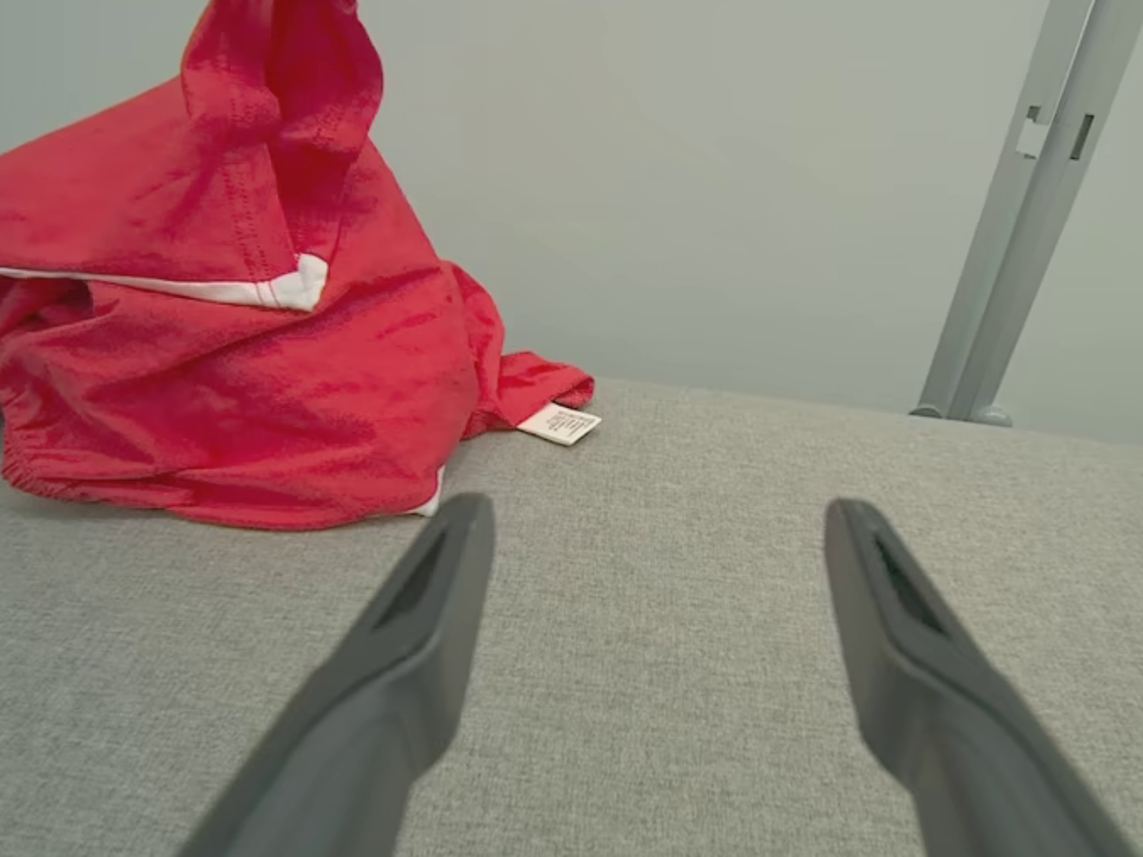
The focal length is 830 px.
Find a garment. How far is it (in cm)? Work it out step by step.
Position in the image: (168, 288)
Opposite edges: (76, 122), (334, 524)
Span in the image = √((334 − 76)² + (524 − 122)²) = 478 px
Actual span ≈ 18.0 cm
Depth = focal length × actual span ÷ span in the image = 830 × 18.0 ÷ 478 = 31.3 cm
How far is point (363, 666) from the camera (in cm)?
7.6
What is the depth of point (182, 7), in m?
0.626
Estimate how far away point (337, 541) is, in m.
0.302
